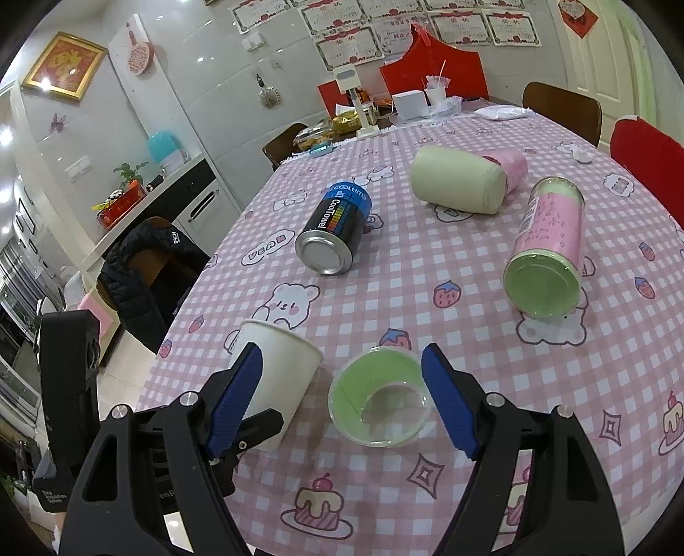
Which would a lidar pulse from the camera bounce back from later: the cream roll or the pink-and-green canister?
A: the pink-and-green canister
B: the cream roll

B

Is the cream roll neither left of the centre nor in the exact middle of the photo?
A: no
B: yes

B

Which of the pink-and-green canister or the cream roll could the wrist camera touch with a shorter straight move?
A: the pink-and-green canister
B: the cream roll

A

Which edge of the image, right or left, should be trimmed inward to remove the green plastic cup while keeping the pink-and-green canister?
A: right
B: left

B

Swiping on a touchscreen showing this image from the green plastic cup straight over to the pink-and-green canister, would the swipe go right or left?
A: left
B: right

B

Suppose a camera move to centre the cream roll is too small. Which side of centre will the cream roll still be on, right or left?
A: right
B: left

A

